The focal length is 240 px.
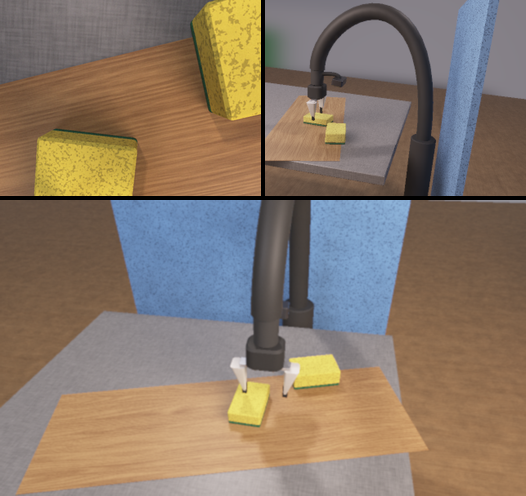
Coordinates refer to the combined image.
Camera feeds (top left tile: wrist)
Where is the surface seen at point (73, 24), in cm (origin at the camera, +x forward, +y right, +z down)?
(16.9, -4.0, -5.1)

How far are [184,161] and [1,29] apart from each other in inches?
6.40

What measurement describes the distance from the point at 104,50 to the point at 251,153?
4.99 inches

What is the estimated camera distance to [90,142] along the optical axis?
0.145 m

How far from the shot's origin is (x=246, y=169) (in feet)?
0.557

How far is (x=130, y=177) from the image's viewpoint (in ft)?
0.468

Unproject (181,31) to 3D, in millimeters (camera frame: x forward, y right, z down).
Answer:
(167, 35, -45)

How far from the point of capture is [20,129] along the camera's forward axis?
0.174 m

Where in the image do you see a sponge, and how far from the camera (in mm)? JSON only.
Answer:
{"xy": [86, 189], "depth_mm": 144}

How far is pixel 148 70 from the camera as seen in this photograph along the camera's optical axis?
0.168 metres

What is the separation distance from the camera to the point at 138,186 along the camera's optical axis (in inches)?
6.82

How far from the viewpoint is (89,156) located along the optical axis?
143 mm

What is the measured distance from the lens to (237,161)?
0.557 ft
